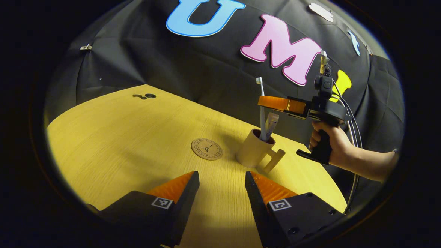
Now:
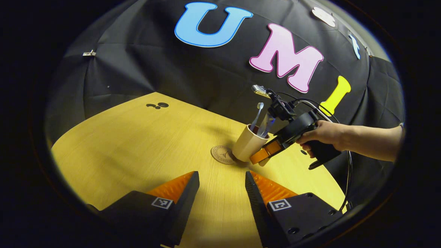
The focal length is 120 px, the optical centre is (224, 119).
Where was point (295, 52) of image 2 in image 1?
[291, 42]
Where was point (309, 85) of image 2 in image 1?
[306, 77]
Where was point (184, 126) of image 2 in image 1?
[167, 116]
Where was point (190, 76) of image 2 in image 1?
[179, 67]
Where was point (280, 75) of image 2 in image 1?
[274, 65]
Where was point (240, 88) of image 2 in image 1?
[231, 79]
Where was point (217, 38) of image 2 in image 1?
[208, 28]
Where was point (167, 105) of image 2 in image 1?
[155, 96]
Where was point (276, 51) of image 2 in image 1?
[270, 41]
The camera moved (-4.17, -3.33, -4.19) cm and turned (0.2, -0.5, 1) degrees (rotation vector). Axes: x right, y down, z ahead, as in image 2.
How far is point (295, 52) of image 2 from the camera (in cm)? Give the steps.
Same point in image 1: (291, 42)
Lens distortion: too large to triangulate
Depth by eye: about 40.8 cm
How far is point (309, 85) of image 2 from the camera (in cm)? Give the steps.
Same point in image 1: (306, 77)
Lens distortion: too large to triangulate
Depth by eye: about 48.8 cm
